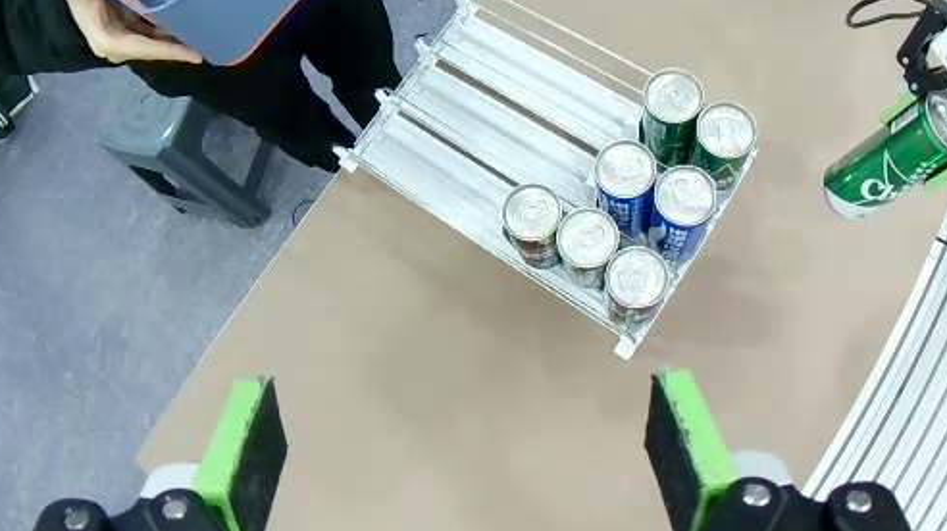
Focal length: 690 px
The width across the blue can at (624, 162) works out to 4.4 cm.
